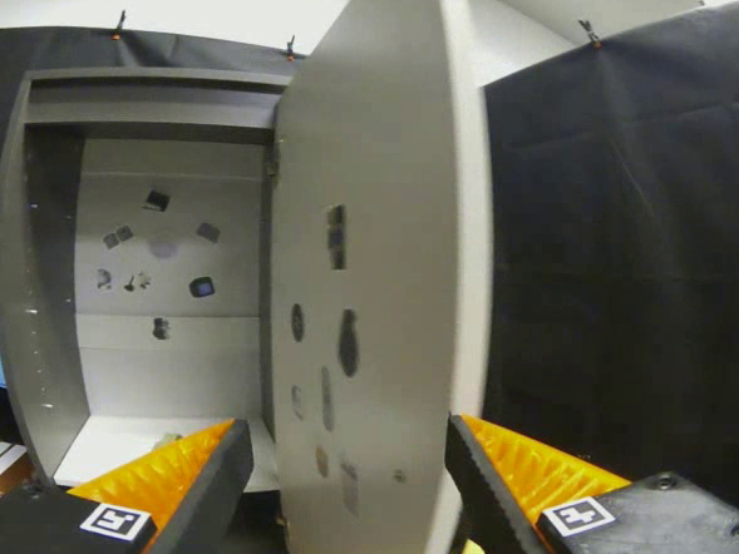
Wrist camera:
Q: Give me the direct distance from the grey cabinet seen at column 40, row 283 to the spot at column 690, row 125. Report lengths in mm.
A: 1218 mm.
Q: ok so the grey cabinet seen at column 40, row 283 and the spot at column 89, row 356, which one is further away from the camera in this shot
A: The spot at column 89, row 356.
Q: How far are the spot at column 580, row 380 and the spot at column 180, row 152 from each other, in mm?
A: 1078 mm.
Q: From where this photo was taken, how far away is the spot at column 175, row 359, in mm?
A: 689 mm.
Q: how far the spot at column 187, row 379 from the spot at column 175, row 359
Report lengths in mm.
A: 51 mm.
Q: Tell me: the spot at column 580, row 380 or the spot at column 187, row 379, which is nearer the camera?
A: The spot at column 187, row 379.
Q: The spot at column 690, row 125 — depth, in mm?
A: 605 mm.
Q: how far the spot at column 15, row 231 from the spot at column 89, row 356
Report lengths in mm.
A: 350 mm.
